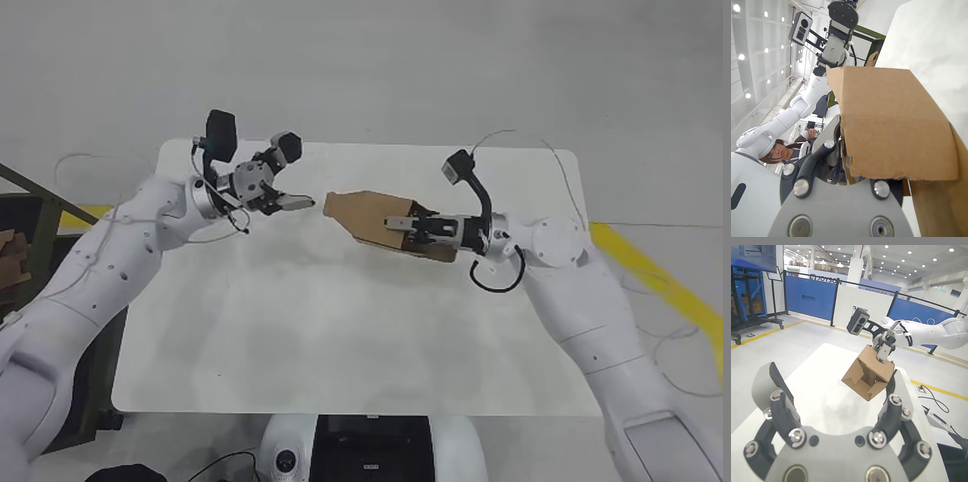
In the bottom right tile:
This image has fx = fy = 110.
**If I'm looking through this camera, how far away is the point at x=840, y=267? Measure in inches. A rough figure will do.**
Close to 167 inches.

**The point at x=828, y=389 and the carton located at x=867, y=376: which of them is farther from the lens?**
The point at x=828, y=389 is further.

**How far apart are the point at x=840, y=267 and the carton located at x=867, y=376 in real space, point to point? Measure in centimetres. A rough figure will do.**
Looks like 564 centimetres.

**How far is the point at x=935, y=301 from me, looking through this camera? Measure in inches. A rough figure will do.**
Somewhere near 184 inches.

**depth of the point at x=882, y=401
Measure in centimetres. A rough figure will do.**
It's 46 centimetres away.

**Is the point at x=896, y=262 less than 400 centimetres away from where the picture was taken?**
no

